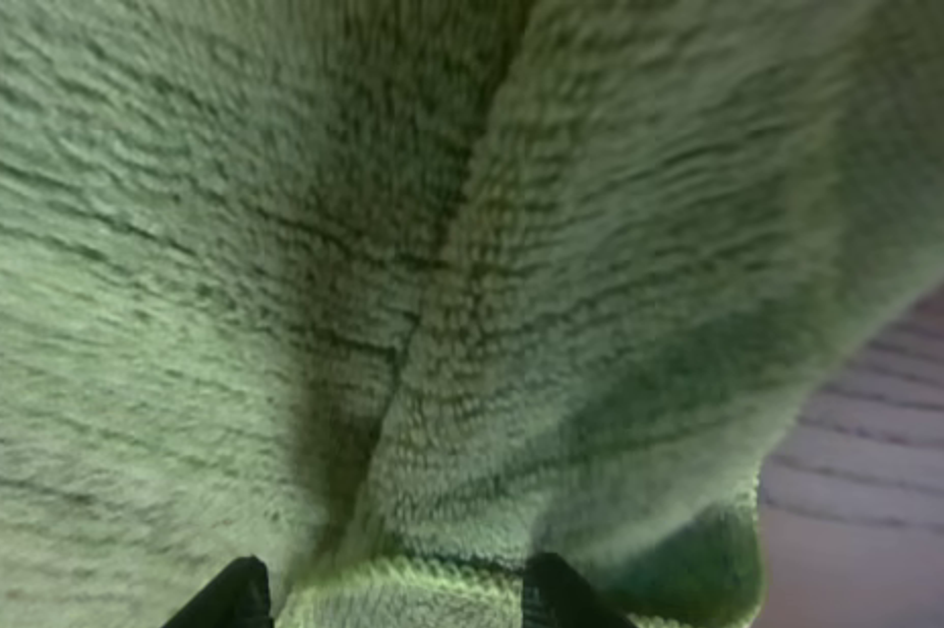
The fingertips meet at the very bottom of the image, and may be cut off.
1. In gripper-forward terms, how far away is the green cloth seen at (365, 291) from the tips?
1.3 cm
2. Find how much the green cloth is above or below the end effector axis, per the wrist camera.
4.3 cm up
